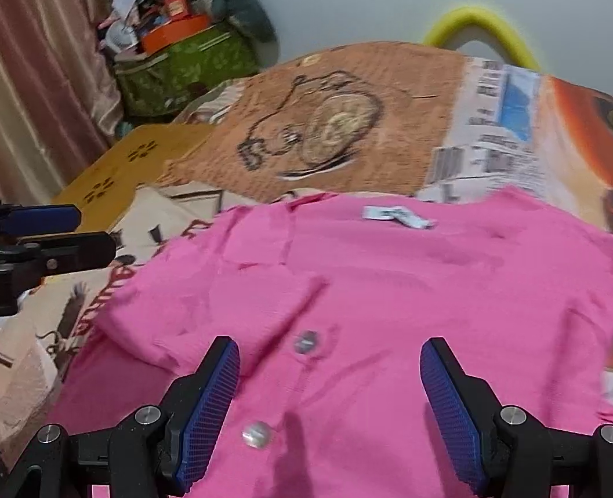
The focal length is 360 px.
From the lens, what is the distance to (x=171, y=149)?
27.14 inches

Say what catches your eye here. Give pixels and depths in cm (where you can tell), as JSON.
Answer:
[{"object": "orange-brown cloth", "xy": [338, 117], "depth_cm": 48.5}, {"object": "pink buttoned shirt", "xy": [454, 315], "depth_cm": 18.3}, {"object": "cluttered green bin", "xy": [182, 60], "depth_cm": 122.2}, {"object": "yellow hoop", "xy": [483, 25]}]

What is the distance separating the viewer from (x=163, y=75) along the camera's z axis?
4.225 feet

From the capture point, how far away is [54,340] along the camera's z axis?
28.7 centimetres

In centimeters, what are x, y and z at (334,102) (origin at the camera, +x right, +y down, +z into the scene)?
(4.0, -21.7, 49.8)

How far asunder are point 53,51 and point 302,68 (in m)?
1.440

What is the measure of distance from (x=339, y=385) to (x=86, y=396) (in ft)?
0.619

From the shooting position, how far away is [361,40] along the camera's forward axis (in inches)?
48.98

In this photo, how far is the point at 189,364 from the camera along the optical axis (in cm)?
20.5

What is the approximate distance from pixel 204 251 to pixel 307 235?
99 mm

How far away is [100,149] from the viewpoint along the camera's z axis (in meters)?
1.462

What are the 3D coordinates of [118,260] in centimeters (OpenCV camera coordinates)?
(-22.2, 1.2, 38.1)

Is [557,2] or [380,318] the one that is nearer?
[380,318]

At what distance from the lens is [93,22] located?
4.262 feet

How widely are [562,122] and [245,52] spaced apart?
58.02 inches

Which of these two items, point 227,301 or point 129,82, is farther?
point 129,82

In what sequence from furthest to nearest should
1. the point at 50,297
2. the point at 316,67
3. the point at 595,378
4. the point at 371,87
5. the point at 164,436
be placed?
the point at 316,67 → the point at 371,87 → the point at 50,297 → the point at 595,378 → the point at 164,436

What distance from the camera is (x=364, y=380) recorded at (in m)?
0.164
